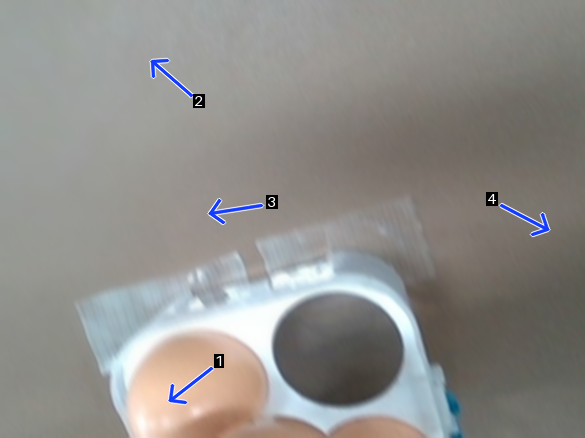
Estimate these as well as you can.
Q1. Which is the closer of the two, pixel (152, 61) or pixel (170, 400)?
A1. pixel (170, 400)

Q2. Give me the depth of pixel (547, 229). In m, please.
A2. 0.215

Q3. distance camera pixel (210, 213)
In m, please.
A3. 0.227

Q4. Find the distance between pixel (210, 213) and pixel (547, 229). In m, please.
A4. 0.117

